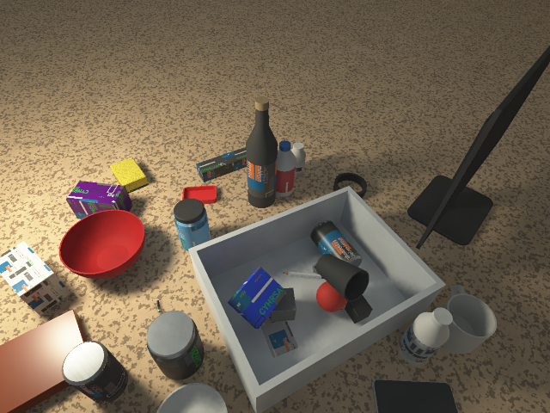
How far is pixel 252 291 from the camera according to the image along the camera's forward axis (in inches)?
25.25

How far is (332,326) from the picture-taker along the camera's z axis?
27.29 inches

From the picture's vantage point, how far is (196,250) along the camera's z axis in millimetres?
668

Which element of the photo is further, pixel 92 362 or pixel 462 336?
pixel 462 336

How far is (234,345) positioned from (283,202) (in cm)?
45.9

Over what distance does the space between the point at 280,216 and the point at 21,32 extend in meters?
1.772

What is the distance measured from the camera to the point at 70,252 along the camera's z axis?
2.452ft

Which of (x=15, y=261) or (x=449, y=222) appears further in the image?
(x=449, y=222)

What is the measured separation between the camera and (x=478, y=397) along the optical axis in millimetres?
616

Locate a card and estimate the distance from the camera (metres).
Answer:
[278, 336], 0.674 metres

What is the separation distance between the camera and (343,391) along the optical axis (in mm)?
615

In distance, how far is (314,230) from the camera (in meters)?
0.796

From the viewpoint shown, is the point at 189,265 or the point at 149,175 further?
the point at 149,175

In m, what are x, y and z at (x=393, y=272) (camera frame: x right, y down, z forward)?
(0.263, 0.146, 0.749)

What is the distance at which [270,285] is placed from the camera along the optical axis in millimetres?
655

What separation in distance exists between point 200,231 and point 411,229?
0.537 meters

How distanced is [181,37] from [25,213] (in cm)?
117.8

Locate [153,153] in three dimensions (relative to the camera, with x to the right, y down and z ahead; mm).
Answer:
(-380, -165, 1053)

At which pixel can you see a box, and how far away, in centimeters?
(98, 198), 81.7 centimeters

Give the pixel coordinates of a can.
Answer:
[94,372]
